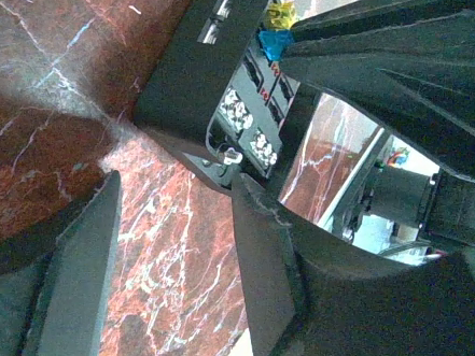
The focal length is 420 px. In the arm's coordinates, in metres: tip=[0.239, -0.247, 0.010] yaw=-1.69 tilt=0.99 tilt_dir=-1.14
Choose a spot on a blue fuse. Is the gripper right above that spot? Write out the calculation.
Blue fuse: at (274, 40)
Where the gripper would land: (130, 165)
Gap right in the image ≈ 0.051 m
Gap up in the image ≈ 0.042 m
Image right, in the arm's axes = (cos(yaw), sin(yaw)) = (cos(-1.69), sin(-1.69)) = (-0.119, -0.993)
Image up, in the arm's axes = (-sin(yaw), cos(yaw)) = (0.993, -0.119)
Move = gap right * image right + gap up * image up = 0.051 * (-0.119, -0.993) + 0.042 * (0.993, -0.119) = (0.036, -0.056) m
Target = tip + move = (0.239, -0.247) + (0.036, -0.056) = (0.275, -0.303) m
Length of the move = sqrt(0.036^2 + (-0.056)^2) = 0.067 m
Lined up (within 0.02 m)? 0.067 >= 0.02, so no
